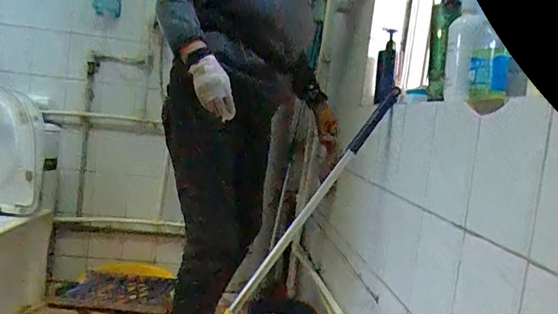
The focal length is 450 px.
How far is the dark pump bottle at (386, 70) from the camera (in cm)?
129.0
